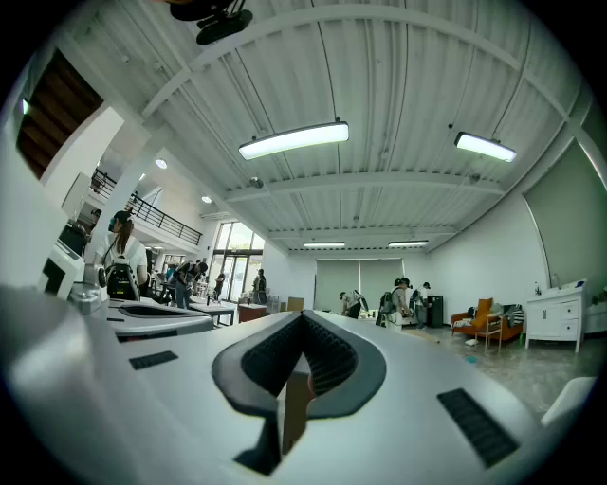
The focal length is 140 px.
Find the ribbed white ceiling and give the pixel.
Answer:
(379, 85)

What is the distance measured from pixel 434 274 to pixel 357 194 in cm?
440.7

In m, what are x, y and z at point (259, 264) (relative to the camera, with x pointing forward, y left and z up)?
(5.271, 1.686, -0.908)

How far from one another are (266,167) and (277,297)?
4.43 metres

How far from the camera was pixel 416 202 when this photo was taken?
2.46 m

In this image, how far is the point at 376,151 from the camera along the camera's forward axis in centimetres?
162.1

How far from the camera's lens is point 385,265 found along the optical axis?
4990 millimetres

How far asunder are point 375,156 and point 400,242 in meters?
2.76

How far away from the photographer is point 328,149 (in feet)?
5.59

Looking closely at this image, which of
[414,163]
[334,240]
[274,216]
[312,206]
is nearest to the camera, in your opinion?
[414,163]

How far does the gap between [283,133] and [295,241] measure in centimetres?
379.0

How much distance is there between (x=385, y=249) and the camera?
5048mm

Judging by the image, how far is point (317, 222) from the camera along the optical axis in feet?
12.12

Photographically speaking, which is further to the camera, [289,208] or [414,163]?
[289,208]

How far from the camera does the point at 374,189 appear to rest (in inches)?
92.16

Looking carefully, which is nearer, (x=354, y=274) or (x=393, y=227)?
(x=393, y=227)

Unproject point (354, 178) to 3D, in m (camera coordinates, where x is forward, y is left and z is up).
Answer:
(1.981, -0.757, 0.938)

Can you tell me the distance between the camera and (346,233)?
12.610 ft
